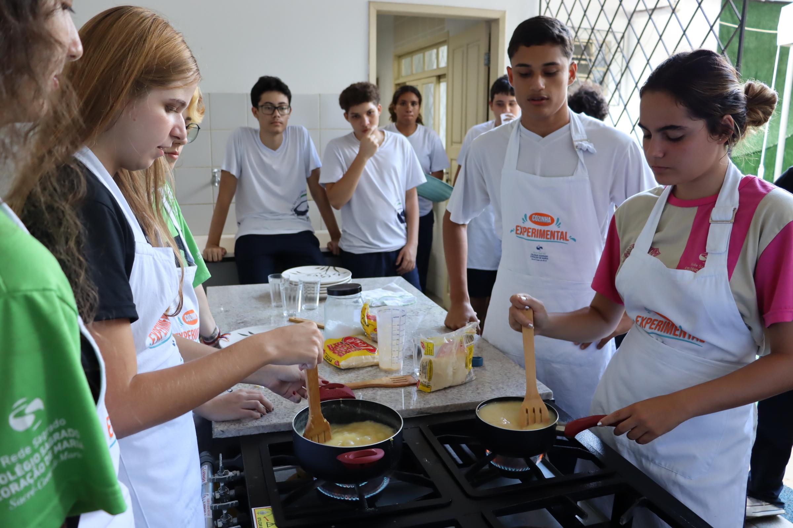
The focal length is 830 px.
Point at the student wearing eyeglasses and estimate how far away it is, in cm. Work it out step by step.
Position in the image: (270, 191)
Edge pixels: (266, 282), (272, 78)
Size in pixels = sqrt((272 - 266)^2 + (282 - 78)^2) = 204 px
True size ≈ 98.1 cm
Depth = focal length * true size / size in pixels = 830 * 98.1 / 204 = 399.1 cm
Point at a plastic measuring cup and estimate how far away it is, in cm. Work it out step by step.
Position in the image: (391, 336)
Edge pixels: (390, 370), (393, 307)
Size in pixels = sqrt((393 - 390)^2 + (370 - 307)^2) = 63 px
True size ≈ 15.0 cm
Depth = focal length * true size / size in pixels = 830 * 15.0 / 63 = 197.6 cm
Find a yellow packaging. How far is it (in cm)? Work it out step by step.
Position in the image: (446, 359)
Edge pixels: (421, 390), (476, 323)
Size in pixels = sqrt((476 - 421)^2 + (390 - 323)^2) = 87 px
True size ≈ 19.6 cm
Depth = focal length * true size / size in pixels = 830 * 19.6 / 87 = 187.0 cm
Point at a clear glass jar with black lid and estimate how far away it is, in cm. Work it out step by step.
Position in the image: (343, 310)
Edge pixels: (339, 338), (347, 282)
Size in pixels = sqrt((347 - 339)^2 + (338 - 282)^2) = 57 px
True size ≈ 15.0 cm
Depth = focal length * true size / size in pixels = 830 * 15.0 / 57 = 218.4 cm
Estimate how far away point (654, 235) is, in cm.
181.0
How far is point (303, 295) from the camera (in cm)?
253.0
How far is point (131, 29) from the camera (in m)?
1.37
